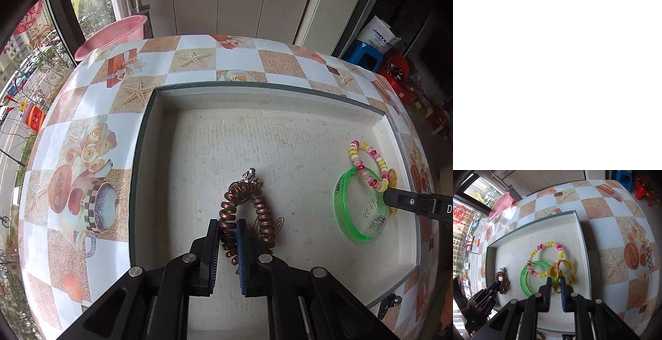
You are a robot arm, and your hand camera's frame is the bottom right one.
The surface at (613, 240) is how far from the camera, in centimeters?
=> 11.9 cm, roughly.
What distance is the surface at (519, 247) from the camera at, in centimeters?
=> The depth is 18.4 cm.
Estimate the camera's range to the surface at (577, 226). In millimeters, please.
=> I'd say 146 mm.
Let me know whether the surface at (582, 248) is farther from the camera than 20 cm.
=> no
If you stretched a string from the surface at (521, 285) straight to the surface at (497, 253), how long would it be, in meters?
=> ~0.157 m
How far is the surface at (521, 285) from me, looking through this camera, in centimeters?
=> 15.4 cm, roughly.
